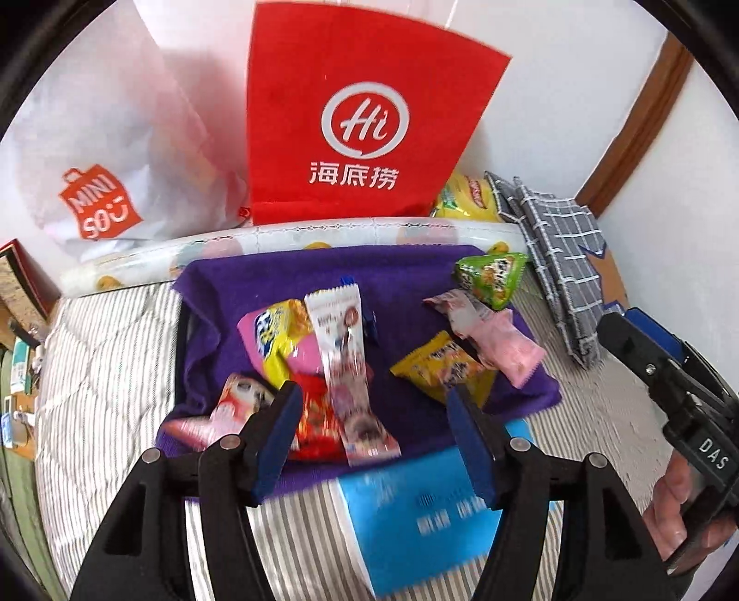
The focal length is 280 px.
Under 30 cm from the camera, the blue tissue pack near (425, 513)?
yes
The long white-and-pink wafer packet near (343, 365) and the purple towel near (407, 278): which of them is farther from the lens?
the purple towel
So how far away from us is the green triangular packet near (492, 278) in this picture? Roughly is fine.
27 cm
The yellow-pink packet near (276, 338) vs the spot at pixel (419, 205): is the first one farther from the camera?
no
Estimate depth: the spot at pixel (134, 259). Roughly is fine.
21 cm
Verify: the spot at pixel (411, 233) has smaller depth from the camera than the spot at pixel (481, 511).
no
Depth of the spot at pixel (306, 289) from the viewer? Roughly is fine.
28 cm
